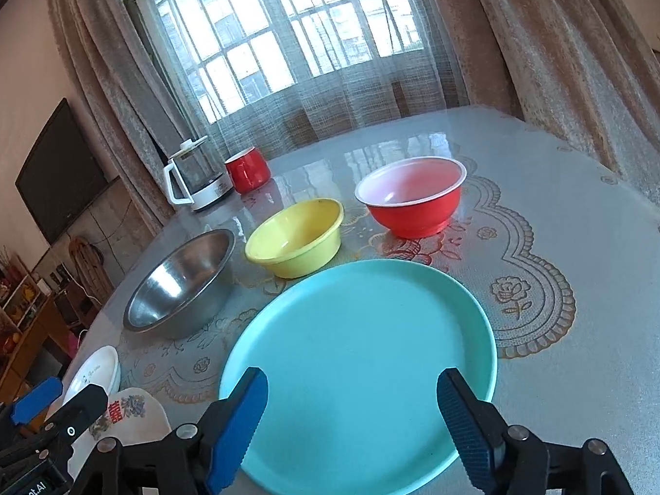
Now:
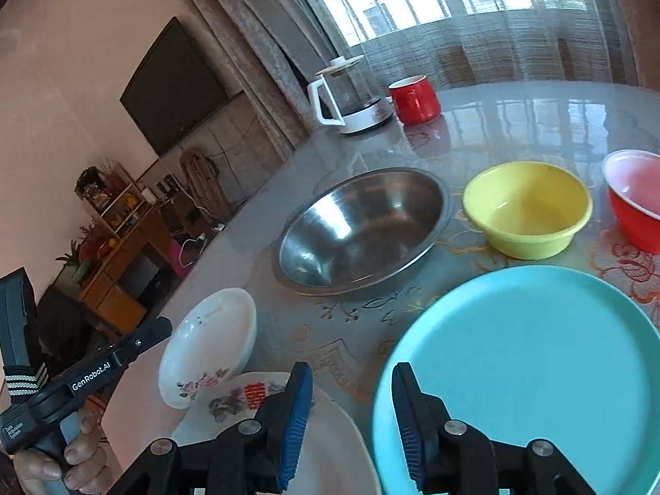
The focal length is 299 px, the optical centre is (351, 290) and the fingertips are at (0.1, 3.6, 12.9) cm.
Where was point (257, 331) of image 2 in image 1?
[122, 375]
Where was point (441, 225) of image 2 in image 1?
[220, 267]
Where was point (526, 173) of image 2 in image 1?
[304, 211]
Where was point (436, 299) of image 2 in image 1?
[246, 323]
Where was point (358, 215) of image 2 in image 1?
[184, 277]
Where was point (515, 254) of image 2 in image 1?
[287, 274]
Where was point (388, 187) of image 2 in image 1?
[200, 249]
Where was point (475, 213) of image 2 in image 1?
[256, 253]
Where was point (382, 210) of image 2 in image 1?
[199, 268]
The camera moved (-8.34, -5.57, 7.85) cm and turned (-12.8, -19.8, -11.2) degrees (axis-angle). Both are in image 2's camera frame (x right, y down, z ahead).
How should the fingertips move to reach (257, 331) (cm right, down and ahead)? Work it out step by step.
Same point in image 1: (122, 375)
Lens distortion: too large to triangulate
Depth by eye ≈ 30.5 cm
Right of the camera ≈ -10.0 cm
Down from the camera ≈ 4.3 cm
From the fingertips = (right, down, depth) − fingertips = (-10.0, 4.3, 30.5) − (0.1, 3.6, 12.9) = (-10.1, 0.7, 17.6) cm
Between the fingers? no
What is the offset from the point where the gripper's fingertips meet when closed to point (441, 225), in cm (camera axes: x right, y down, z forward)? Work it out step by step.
Same point in image 1: (220, 267)
Lens distortion: too large to triangulate
Depth by eye ≈ 21.1 cm
Right of the camera ≈ 6.7 cm
Down from the camera ≈ -4.9 cm
From the fingertips = (right, down, depth) − fingertips = (6.7, -4.9, 21.1) − (0.1, 3.6, 12.9) = (6.6, -8.5, 8.2) cm
Between the fingers? no
